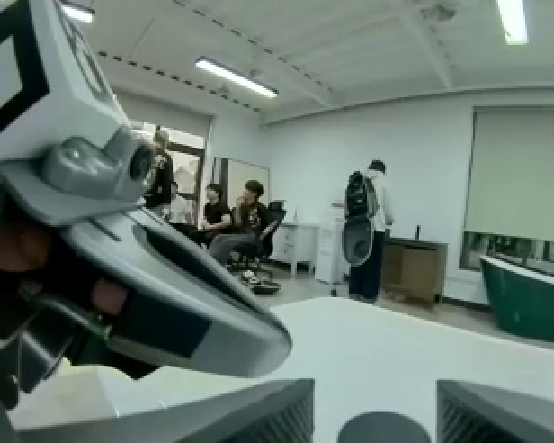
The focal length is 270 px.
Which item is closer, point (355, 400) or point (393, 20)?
point (355, 400)

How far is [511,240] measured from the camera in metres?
2.290

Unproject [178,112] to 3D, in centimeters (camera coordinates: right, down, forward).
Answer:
(-172.5, -182.6, 473.1)

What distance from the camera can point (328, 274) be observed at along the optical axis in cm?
356.4

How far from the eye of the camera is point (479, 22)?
174.4cm

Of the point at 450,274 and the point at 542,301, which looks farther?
the point at 450,274

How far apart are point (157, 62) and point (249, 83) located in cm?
159.4

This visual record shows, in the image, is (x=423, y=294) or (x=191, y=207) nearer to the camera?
(x=423, y=294)

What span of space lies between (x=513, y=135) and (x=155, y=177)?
4.054m

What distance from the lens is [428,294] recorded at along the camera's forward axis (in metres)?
2.437

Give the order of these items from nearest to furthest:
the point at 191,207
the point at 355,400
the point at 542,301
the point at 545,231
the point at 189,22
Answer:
the point at 355,400 → the point at 542,301 → the point at 545,231 → the point at 189,22 → the point at 191,207

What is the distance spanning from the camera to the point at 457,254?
2701mm

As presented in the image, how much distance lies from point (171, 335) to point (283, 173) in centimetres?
496.7

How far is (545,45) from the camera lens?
1553mm

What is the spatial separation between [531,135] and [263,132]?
14.997ft

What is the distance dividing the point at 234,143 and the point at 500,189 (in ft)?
14.495

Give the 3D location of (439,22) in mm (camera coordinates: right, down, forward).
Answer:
(1352, -1948, 1965)

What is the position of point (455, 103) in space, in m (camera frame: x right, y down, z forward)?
(2.127, -1.576, 2.799)

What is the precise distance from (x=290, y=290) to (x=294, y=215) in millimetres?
1858

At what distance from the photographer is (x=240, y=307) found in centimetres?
13.0

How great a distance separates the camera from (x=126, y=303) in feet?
0.427

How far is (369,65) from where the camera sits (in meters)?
3.048

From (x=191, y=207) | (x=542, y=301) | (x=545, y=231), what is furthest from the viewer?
(x=191, y=207)
